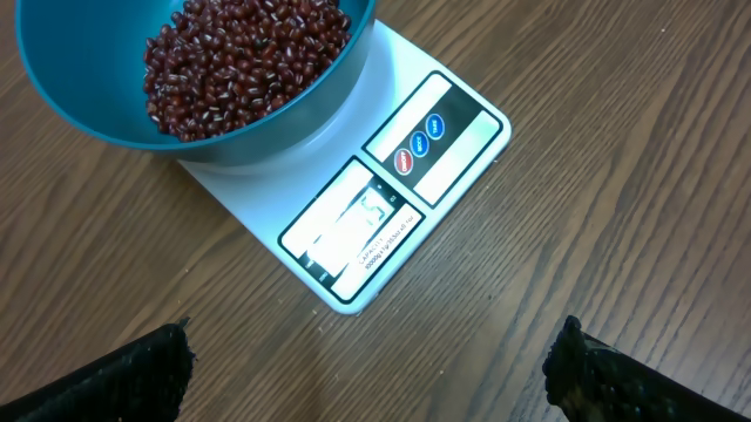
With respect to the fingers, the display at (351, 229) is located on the left.
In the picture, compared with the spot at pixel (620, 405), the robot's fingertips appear higher.
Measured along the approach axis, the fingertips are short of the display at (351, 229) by 12.1 cm.
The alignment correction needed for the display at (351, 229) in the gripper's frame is 1.4 cm left and 3.3 cm down.
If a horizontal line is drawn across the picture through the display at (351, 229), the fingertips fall below it.
